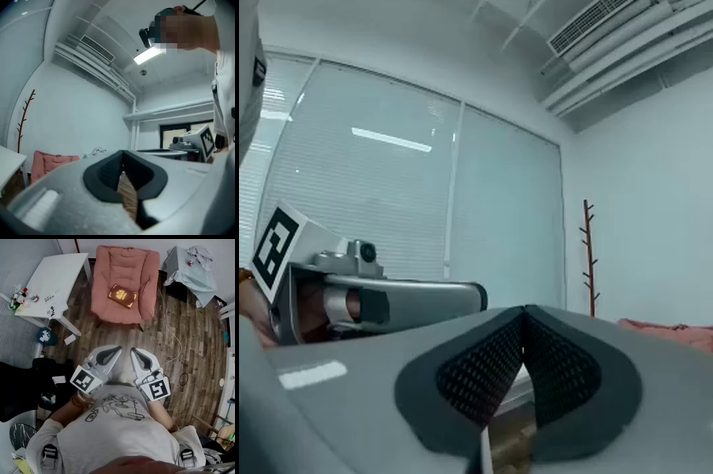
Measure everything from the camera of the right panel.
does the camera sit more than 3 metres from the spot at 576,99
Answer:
no
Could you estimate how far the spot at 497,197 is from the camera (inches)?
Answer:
In this image, the depth of the spot at 497,197 is roughly 56.6 inches.
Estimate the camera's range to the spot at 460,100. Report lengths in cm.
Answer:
Looking through the camera, the spot at 460,100 is about 132.0 centimetres away.
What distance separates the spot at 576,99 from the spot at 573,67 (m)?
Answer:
Straight-line distance, the spot at 576,99 to the spot at 573,67: 0.326 metres.
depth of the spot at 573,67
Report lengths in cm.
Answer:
Seen from the camera, the spot at 573,67 lies at a depth of 120.0 centimetres.
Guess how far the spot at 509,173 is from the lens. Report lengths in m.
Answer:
The estimated depth of the spot at 509,173 from the camera is 1.493 metres.
